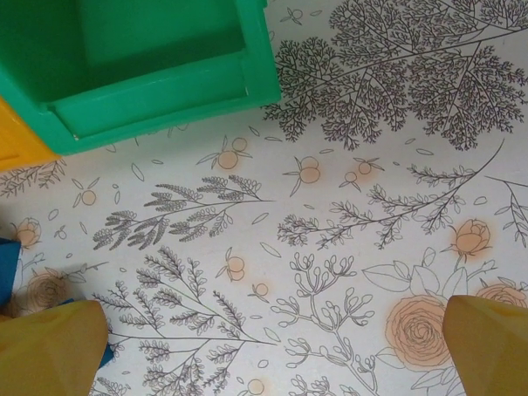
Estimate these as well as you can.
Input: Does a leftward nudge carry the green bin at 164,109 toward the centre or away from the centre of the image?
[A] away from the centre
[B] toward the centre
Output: [A] away from the centre
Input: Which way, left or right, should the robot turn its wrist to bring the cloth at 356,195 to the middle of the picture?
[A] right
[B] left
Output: [A] right
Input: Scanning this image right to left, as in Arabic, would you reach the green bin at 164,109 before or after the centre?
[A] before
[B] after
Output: [B] after
